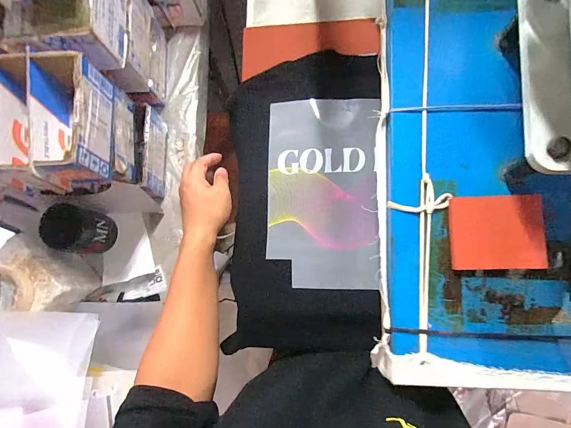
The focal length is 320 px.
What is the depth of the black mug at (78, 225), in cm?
59.1
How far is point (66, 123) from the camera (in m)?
0.404
